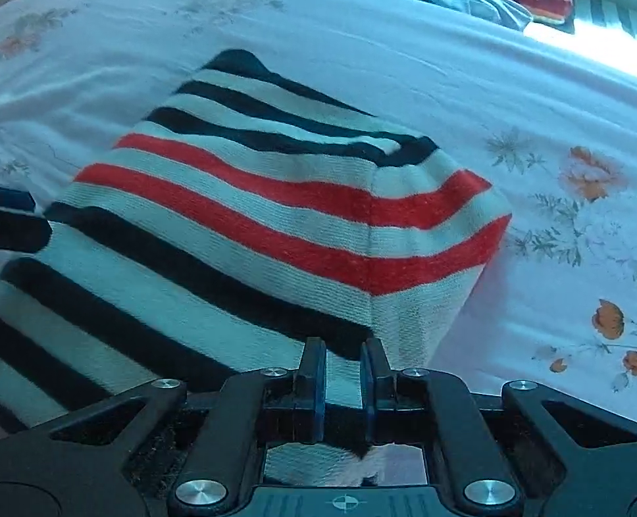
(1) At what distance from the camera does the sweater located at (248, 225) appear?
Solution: 23.9 cm
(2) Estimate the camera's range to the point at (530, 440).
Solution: 7.1 cm
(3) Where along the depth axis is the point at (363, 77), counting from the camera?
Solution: 39.6 cm
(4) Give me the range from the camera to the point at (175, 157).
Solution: 26.9 cm
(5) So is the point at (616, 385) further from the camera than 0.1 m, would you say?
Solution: Yes
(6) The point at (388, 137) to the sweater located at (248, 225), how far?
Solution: 10.8 cm
